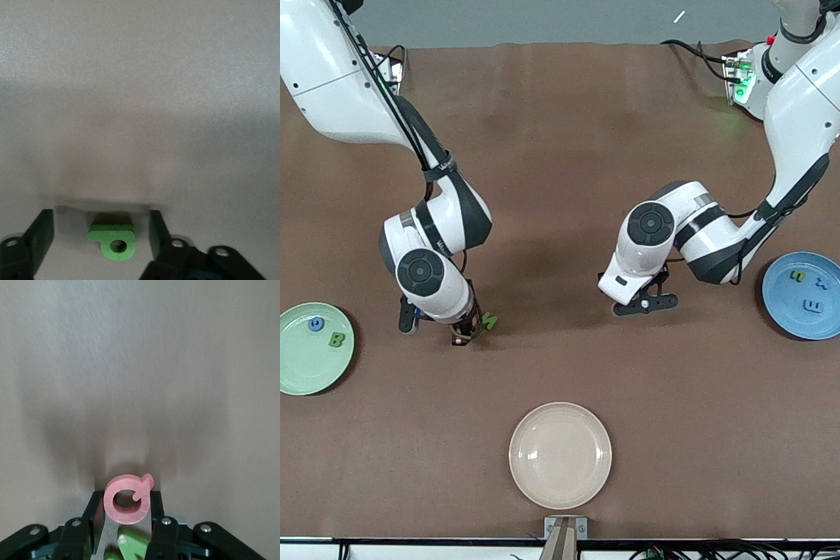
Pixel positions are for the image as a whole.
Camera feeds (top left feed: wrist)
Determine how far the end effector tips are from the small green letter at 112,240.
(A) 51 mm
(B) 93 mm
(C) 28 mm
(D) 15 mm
D
